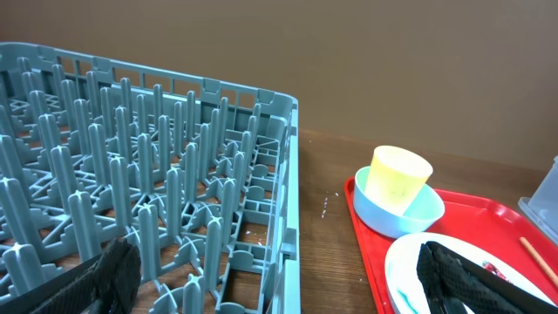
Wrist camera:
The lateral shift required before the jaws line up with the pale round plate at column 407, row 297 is 125 millimeters to the right.
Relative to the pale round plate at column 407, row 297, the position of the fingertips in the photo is higher.
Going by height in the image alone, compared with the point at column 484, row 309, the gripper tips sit higher.
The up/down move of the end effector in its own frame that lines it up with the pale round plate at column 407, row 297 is 170 millimeters down.
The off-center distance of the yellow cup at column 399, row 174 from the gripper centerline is 147 millimeters to the right.
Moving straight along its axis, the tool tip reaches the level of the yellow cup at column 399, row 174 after 231 millimeters.
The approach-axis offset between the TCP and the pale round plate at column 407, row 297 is 115 millimeters.
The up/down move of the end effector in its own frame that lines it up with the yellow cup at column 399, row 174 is 97 millimeters down.
